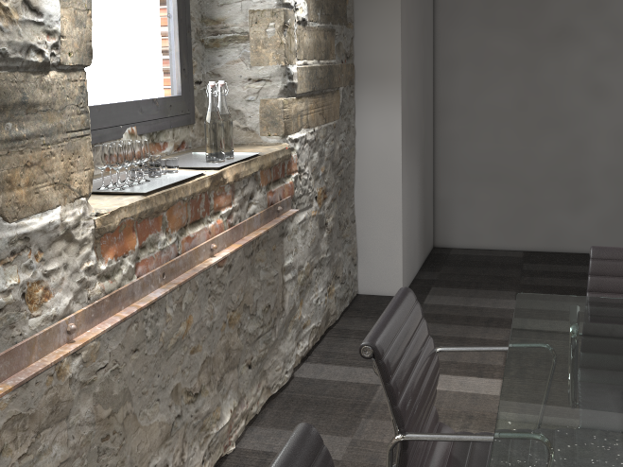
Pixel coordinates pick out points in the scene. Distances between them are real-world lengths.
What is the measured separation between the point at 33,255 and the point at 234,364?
1.43 meters

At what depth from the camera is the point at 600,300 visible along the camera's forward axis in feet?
8.38

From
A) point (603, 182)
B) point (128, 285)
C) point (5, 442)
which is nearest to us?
point (5, 442)

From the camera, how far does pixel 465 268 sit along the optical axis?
18.9ft

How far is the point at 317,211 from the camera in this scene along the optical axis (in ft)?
13.8

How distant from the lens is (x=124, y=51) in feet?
10.1

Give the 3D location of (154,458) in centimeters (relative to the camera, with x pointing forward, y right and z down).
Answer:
(254, -47, 68)

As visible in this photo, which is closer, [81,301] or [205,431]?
[81,301]

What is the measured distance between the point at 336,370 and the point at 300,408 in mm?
462

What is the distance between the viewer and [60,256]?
6.63 ft

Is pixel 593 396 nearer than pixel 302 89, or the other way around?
pixel 593 396

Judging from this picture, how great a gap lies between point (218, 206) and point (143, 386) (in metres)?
0.75

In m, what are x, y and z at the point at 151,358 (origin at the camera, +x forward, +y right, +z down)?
(2.51, -0.48, 0.37)

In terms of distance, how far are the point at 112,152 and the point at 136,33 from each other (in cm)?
90

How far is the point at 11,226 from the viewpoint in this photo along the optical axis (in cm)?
184

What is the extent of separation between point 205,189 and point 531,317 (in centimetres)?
113

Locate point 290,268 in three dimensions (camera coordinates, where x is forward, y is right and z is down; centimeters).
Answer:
(380, -9, 16)

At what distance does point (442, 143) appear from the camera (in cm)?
624

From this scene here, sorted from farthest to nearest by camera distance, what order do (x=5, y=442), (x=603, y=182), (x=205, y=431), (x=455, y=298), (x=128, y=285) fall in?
(x=603, y=182)
(x=455, y=298)
(x=205, y=431)
(x=128, y=285)
(x=5, y=442)

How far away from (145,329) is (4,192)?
0.77 metres

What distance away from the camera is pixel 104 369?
2252mm

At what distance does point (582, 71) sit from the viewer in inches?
231
